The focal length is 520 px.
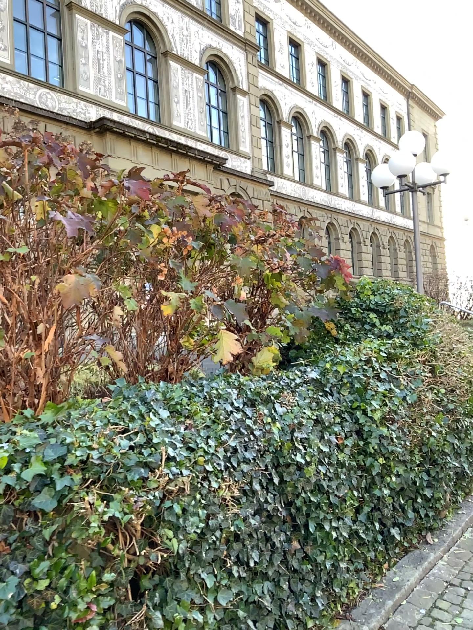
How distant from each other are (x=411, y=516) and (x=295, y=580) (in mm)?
1445

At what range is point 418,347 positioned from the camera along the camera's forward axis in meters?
4.16

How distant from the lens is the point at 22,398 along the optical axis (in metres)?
2.69

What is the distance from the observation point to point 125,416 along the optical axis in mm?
2117

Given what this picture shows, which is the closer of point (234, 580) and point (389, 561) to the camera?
point (234, 580)

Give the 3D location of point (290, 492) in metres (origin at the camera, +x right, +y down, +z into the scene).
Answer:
(0.27, 0.90, 2.57)

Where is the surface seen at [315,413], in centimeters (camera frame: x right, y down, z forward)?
(45, 59, 295)

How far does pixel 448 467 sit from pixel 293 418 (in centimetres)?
190

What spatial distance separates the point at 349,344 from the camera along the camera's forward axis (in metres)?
3.87

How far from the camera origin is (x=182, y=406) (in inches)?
94.2

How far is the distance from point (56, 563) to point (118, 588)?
231mm

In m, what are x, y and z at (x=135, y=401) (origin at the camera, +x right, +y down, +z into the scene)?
(-0.44, 0.41, 2.28)

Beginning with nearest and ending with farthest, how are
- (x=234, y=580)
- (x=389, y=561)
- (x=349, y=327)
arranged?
(x=234, y=580) < (x=389, y=561) < (x=349, y=327)

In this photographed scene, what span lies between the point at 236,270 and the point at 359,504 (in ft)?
5.13

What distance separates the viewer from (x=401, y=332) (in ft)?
14.0

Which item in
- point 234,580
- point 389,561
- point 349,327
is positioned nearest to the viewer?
point 234,580

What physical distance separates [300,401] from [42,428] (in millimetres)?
1495

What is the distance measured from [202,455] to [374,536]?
5.22ft

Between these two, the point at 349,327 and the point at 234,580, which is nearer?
the point at 234,580

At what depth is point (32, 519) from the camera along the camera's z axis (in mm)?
1646

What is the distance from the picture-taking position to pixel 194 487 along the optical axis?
2.01 metres

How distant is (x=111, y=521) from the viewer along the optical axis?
170 cm
